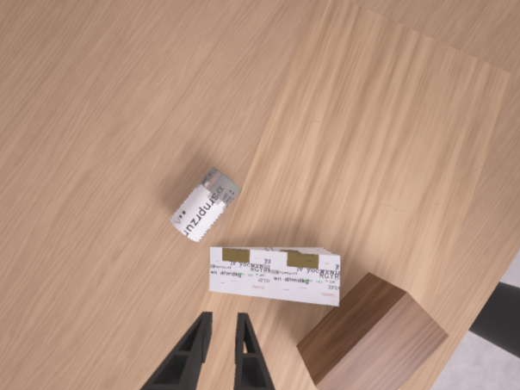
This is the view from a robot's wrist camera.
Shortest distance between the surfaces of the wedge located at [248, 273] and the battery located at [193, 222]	16 millimeters
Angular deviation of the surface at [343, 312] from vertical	0 degrees
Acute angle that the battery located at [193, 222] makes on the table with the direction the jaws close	52 degrees
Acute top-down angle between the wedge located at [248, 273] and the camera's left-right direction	1 degree
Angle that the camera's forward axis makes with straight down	7 degrees
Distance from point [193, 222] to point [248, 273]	71 millimeters
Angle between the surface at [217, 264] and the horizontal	20 degrees
